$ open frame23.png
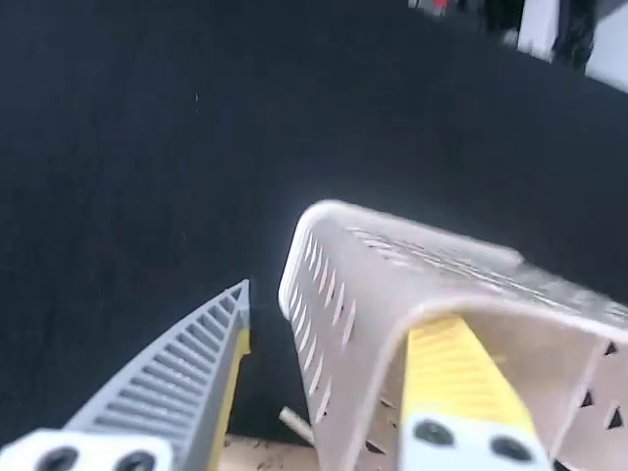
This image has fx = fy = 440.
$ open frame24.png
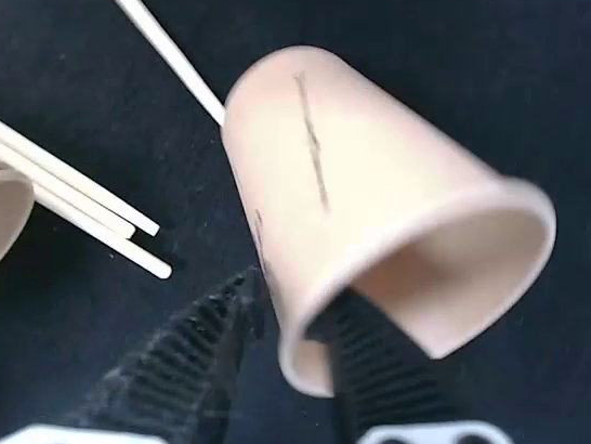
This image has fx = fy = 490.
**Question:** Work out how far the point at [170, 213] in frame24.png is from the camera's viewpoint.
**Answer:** Close to 19 centimetres.

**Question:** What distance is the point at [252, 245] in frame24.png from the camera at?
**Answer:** 20 centimetres, roughly.

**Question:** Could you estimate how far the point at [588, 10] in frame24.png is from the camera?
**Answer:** The point at [588, 10] in frame24.png sits about 21 centimetres away.

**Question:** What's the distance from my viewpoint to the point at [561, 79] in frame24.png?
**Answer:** Roughly 21 centimetres from the viewpoint.

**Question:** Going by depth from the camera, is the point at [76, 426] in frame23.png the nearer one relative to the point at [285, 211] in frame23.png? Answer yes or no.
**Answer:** yes

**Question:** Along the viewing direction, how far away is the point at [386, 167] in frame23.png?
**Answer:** Around 30 centimetres.

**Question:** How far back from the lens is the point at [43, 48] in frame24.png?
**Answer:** Close to 18 centimetres.

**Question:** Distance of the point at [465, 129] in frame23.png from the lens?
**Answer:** I'd say 32 centimetres.

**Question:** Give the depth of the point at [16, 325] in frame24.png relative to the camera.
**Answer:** Estimated at 19 centimetres.

